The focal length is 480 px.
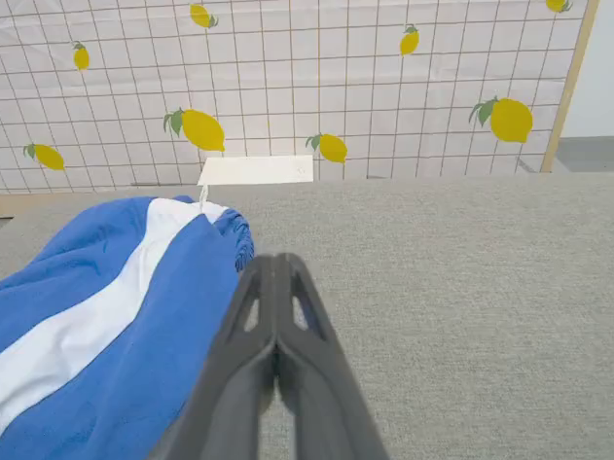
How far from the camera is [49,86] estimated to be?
87.8 centimetres

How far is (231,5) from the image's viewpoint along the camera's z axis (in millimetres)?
809

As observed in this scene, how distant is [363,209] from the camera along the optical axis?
41.6 cm

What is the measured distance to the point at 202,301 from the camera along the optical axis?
26.4 cm

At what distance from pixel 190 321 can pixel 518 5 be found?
822 mm

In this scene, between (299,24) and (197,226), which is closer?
(197,226)

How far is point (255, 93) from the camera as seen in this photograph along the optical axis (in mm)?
901

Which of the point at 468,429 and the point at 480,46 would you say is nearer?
the point at 468,429

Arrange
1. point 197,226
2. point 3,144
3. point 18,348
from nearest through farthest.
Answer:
point 18,348 → point 197,226 → point 3,144

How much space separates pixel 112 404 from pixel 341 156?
2.685 feet

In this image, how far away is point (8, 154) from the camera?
3.160 ft

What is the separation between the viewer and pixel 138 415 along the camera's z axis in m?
0.220

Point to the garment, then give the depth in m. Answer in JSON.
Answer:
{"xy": [43, 379], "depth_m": 0.224}

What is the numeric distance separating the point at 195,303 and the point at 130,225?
0.087m

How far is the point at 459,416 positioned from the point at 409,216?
189mm

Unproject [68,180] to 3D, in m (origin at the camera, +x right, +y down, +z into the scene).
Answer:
(-0.524, -0.111, 1.003)

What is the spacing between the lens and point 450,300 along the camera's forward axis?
317 millimetres

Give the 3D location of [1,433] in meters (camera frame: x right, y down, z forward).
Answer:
(-0.145, 0.097, 0.209)
